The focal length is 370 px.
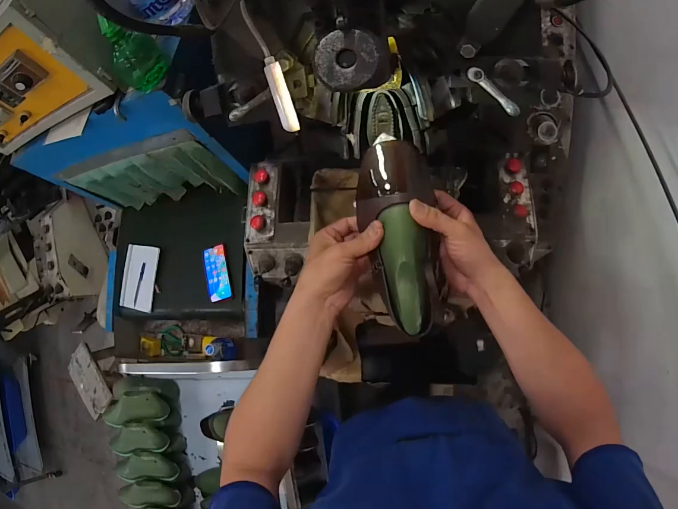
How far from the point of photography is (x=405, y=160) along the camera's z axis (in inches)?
18.77

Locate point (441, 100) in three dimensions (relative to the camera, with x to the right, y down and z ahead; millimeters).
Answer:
(151, -242, 516)

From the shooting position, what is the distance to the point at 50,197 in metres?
1.26

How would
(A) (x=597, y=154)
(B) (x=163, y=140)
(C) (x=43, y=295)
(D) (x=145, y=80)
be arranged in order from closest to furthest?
(D) (x=145, y=80), (B) (x=163, y=140), (A) (x=597, y=154), (C) (x=43, y=295)

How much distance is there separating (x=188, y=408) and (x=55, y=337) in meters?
1.87

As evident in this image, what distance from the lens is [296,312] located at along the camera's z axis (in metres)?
0.45

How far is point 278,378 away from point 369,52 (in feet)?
1.20

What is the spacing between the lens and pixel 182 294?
105.1 centimetres

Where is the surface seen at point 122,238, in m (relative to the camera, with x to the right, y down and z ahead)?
(-0.765, -0.076, 1.126)

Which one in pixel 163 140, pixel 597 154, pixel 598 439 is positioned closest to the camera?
pixel 598 439

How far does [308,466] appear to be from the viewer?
1.06 m

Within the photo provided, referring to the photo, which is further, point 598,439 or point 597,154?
point 597,154

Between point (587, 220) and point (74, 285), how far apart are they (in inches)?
75.69

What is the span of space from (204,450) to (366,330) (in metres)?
0.64

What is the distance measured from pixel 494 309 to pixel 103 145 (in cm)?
86.6

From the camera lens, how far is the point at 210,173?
0.89m

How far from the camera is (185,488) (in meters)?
0.80

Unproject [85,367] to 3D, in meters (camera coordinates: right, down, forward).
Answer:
(-1.245, 0.495, 1.389)

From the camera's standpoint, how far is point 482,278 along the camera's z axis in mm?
442

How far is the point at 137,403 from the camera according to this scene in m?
0.79

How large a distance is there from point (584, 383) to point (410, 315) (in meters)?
0.23

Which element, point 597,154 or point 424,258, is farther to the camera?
point 597,154
